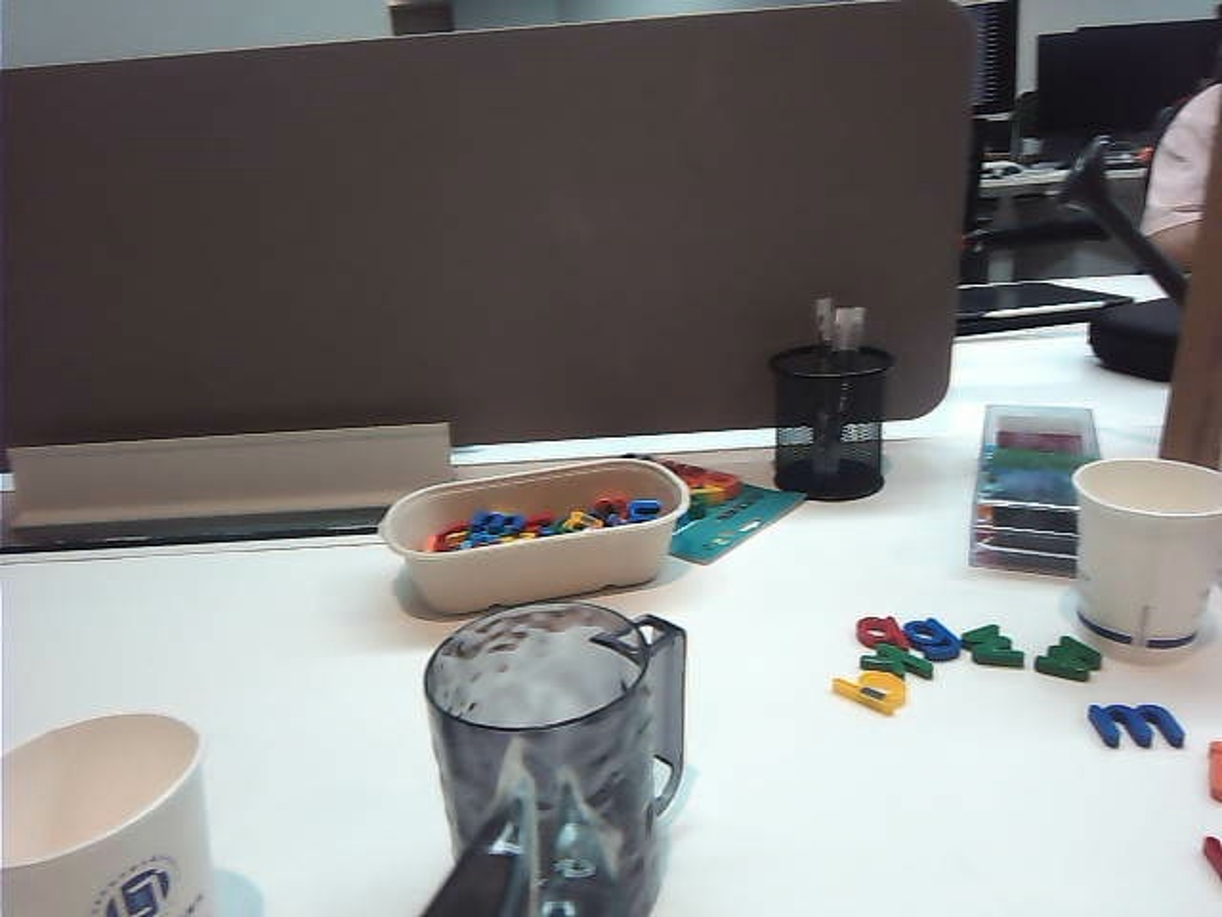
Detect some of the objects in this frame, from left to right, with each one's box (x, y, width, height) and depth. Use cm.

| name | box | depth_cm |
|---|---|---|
| dark desk divider panel | [2, 0, 970, 445] | 67.6 |
| white paper cup | [2, 714, 214, 203] | 30.1 |
| beige plastic container | [378, 458, 311, 155] | 50.0 |
| gray transparent mug | [424, 602, 261, 315] | 25.8 |
| teal card | [670, 483, 136, 81] | 58.6 |
| black mesh pen holder | [769, 346, 125, 155] | 63.1 |
| colorful plastic letter | [832, 671, 75, 43] | 41.1 |
| colorful plastic letter | [855, 617, 56, 33] | 46.6 |
| colorful plastic letter | [859, 642, 75, 38] | 43.2 |
| colorful plastic letter | [903, 617, 57, 44] | 45.7 |
| black tablet | [957, 281, 177, 55] | 111.9 |
| colorful plastic letter | [960, 625, 65, 44] | 43.9 |
| clear plastic box | [970, 405, 130, 172] | 51.5 |
| colorful plastic letter | [1035, 636, 67, 46] | 42.3 |
| black computer monitor | [1037, 19, 185, 122] | 341.1 |
| black desk lamp | [1058, 138, 130, 244] | 85.5 |
| white paper cup | [1073, 458, 149, 203] | 40.6 |
| colorful plastic letter | [1088, 705, 98, 44] | 37.7 |

